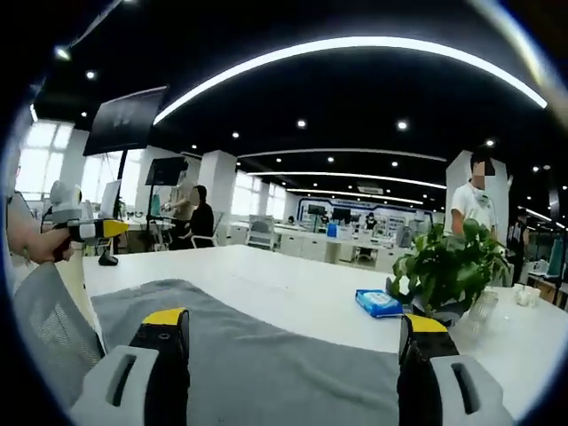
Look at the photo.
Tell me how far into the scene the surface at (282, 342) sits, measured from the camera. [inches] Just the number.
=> 13.1
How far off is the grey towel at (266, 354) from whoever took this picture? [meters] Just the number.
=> 0.286
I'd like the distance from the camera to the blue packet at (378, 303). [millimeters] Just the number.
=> 491
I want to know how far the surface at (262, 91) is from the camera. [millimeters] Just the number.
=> 2326
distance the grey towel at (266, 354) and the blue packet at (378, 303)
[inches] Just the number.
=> 14.6
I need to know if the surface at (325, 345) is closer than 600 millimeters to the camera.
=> Yes
